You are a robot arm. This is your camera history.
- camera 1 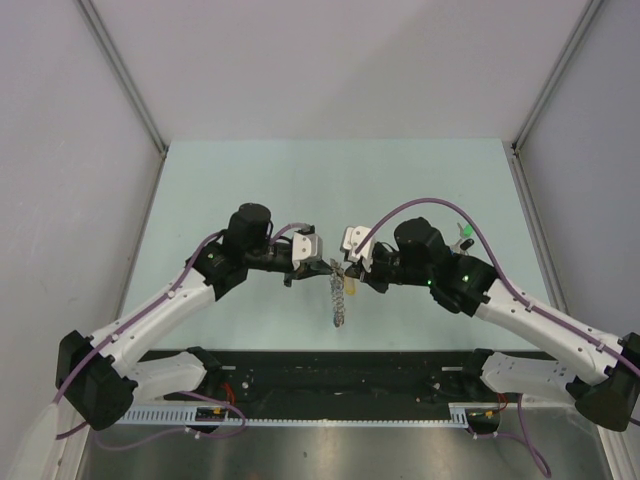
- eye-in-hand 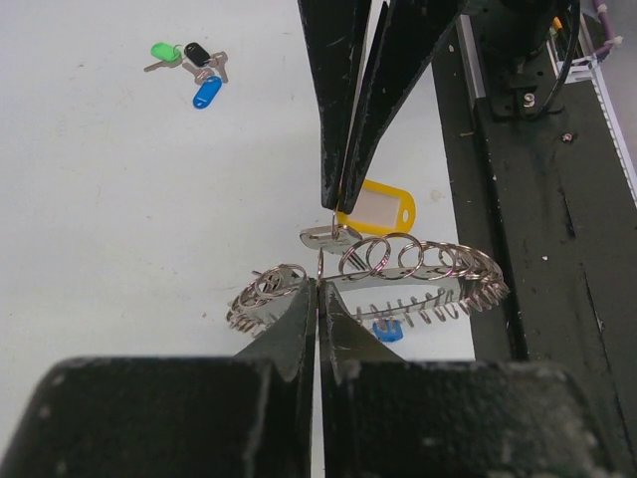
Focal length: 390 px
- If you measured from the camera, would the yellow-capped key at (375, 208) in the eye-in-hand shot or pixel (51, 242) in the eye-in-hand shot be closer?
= yellow-capped key at (375, 208) in the eye-in-hand shot
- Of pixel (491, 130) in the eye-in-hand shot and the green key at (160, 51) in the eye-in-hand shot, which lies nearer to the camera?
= pixel (491, 130) in the eye-in-hand shot
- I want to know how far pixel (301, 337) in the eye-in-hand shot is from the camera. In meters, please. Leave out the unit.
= 0.091
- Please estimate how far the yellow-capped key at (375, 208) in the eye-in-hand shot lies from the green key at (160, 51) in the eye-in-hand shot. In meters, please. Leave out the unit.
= 0.488
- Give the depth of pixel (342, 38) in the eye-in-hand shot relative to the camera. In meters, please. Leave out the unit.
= 0.101
